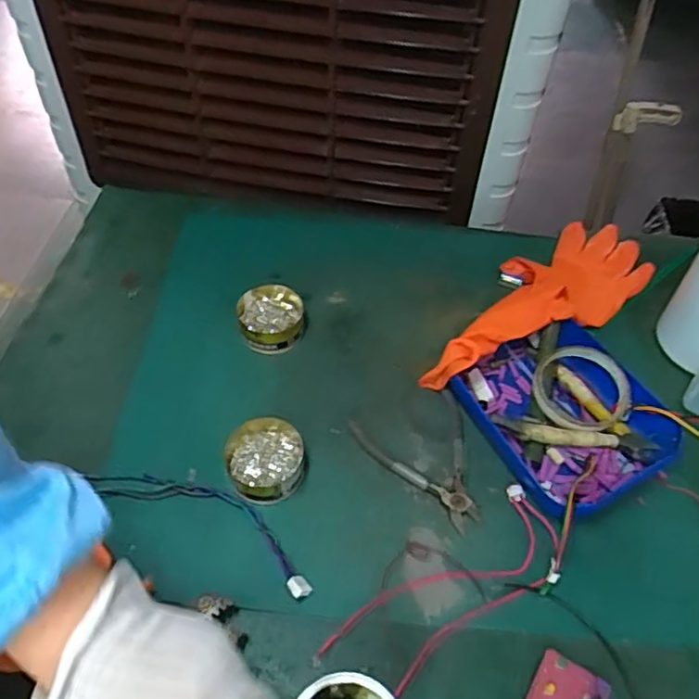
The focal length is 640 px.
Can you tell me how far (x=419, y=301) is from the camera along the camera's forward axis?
0.693 meters

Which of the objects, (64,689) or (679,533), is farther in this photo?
(679,533)

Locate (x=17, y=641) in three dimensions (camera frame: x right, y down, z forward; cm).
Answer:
(-16.0, 14.0, 30.6)

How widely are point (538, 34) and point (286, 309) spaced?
0.463 meters

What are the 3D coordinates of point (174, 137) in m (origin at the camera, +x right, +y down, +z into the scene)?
(-0.256, -0.310, 0.933)

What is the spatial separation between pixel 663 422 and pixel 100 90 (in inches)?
32.82

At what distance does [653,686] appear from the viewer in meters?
0.457

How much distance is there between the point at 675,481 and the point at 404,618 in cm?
27.2

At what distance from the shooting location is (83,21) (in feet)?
2.763

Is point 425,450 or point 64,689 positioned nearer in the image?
point 64,689

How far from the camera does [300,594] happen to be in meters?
0.476

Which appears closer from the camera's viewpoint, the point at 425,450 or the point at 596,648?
the point at 596,648

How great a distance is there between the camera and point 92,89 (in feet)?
2.954

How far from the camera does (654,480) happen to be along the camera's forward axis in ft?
1.849

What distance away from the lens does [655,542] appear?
0.533 m

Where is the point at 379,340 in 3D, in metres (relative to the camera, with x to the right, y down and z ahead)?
(0.031, -0.009, 0.656)

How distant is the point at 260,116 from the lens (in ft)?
2.895

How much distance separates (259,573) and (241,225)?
414mm

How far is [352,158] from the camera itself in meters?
0.910

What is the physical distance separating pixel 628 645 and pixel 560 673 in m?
0.066

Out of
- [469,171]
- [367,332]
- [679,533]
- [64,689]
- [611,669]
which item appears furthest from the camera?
[469,171]

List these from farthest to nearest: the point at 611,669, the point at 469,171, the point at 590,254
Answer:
1. the point at 469,171
2. the point at 590,254
3. the point at 611,669

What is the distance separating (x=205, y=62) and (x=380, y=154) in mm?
262
